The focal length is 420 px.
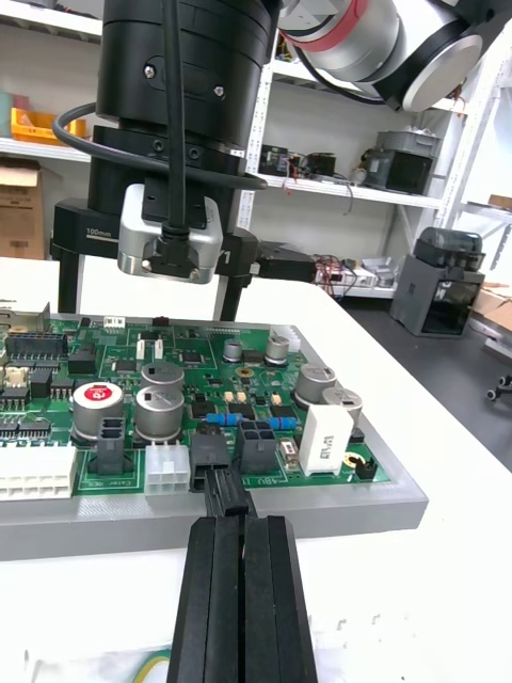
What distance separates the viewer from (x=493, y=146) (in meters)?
2.78

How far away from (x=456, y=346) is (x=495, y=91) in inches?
63.52

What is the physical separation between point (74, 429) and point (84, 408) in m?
0.01

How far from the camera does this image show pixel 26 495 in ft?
0.41

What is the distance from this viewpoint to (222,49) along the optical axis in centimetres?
20.2

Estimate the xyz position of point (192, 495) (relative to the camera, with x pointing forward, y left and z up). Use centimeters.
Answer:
(13.7, 2.0, -5.1)

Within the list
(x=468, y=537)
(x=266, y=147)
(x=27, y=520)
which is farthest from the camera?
(x=266, y=147)

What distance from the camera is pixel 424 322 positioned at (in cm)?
260.6

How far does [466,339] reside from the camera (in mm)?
2659

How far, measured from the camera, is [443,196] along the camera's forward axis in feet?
9.22

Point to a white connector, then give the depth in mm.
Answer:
[165, 470], 137 mm

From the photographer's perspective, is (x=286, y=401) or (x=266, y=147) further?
(x=266, y=147)

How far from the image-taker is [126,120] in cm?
21.5

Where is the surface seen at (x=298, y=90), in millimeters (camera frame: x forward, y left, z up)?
(2607, -286, 1570)

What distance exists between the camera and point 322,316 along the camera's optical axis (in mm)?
775

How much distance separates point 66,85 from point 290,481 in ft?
9.49

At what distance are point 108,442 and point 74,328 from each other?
126 millimetres

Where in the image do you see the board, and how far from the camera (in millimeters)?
[267,368], 231 millimeters

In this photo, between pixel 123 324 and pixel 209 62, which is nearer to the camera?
pixel 209 62
